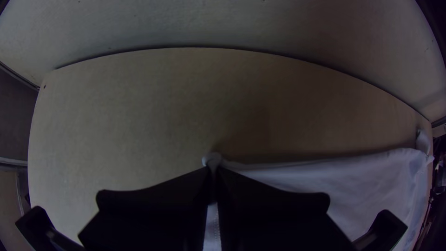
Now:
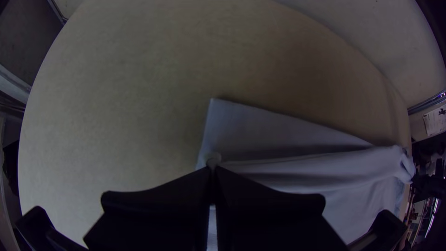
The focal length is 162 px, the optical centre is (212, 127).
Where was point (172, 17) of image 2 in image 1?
[125, 165]
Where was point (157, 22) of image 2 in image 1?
[110, 174]
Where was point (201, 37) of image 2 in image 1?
hidden
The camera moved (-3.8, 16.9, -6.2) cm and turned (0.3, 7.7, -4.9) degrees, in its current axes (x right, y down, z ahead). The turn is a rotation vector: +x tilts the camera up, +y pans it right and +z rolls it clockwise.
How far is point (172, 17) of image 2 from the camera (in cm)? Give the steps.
Same point in image 1: (125, 165)
Lens distortion: too large to triangulate
Depth by eye ~ 17.0 cm
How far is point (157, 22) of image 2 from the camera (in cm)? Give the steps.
Same point in image 1: (110, 174)
Lens distortion: too large to triangulate
Depth by eye ~ 16.5 cm
